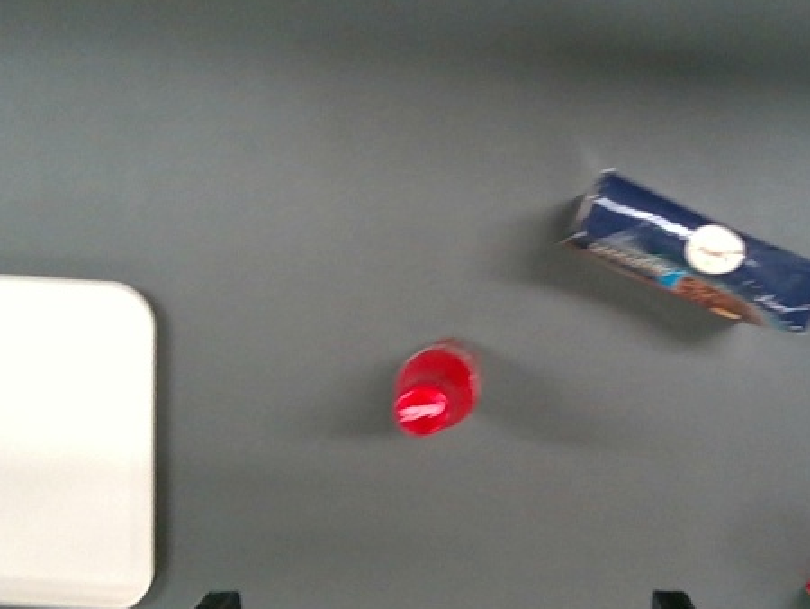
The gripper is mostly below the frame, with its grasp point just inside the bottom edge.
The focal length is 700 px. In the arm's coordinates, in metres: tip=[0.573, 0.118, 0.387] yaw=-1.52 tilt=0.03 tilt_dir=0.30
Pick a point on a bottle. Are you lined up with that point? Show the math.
Bottle: at (436, 382)
Going straight down, the gripper lands at: (474, 403)
Error right in the picture ≈ -0.020 m
Error up in the picture ≈ 0.021 m
Picture right, in the arm's axes = (cos(yaw), sin(yaw)) = (cos(-1.52), sin(-1.52)) = (0.051, -0.999)
Picture up, in the arm's axes = (-sin(yaw), cos(yaw)) = (0.999, 0.051)
Move = error right × picture right + error up × picture up = -0.020 × (0.051, -0.999) + 0.021 × (0.999, 0.051) = (0.020, 0.021) m
Target = tip + move = (0.573, 0.118) + (0.020, 0.021) = (0.593, 0.139) m
Length of the move = √(0.020² + 0.021²) = 0.029 m
Lined up (within 0.02 m)? 0.029 ≥ 0.02, so no
